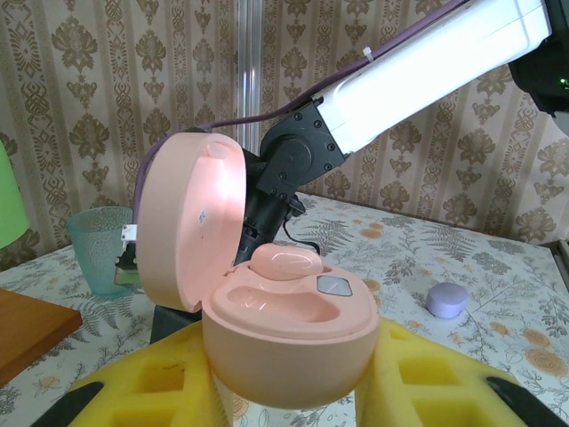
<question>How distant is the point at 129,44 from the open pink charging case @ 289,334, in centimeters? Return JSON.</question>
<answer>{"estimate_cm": 65.6}</answer>
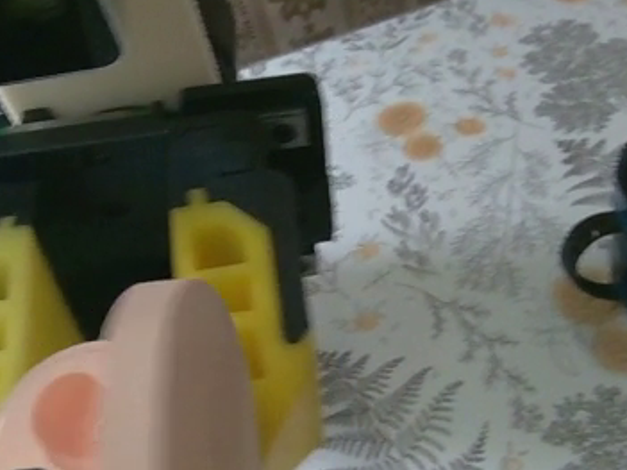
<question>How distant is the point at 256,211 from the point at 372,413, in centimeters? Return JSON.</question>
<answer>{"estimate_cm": 27.1}</answer>
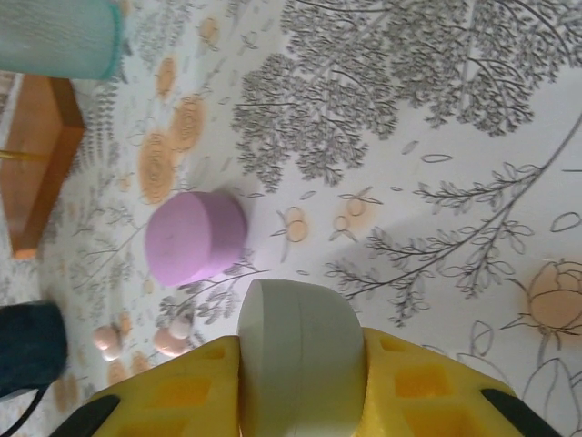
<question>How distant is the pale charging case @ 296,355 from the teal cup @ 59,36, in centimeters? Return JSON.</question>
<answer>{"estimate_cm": 24.9}</answer>
